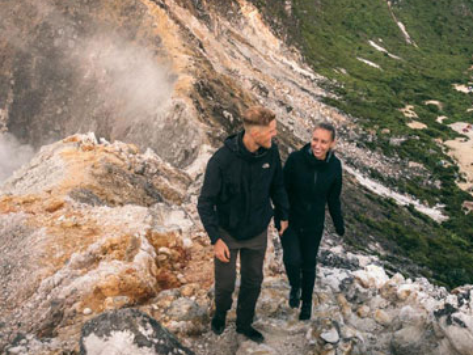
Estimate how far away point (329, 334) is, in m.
6.617
